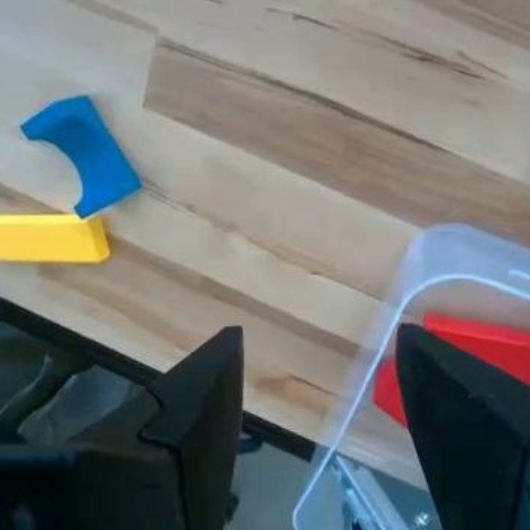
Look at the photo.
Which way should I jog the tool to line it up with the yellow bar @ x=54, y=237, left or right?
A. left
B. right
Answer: A. left
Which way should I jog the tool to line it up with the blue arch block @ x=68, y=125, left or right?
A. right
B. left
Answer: B. left
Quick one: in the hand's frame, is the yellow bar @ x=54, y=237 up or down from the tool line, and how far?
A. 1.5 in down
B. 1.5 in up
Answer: A. 1.5 in down
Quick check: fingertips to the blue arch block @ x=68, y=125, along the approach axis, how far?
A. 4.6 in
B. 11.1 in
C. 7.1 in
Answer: C. 7.1 in
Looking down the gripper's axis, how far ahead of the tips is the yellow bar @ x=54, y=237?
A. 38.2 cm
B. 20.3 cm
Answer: B. 20.3 cm
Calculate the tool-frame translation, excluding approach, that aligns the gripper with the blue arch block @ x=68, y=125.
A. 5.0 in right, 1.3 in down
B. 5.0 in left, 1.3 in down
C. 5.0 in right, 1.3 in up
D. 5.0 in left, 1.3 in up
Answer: D. 5.0 in left, 1.3 in up
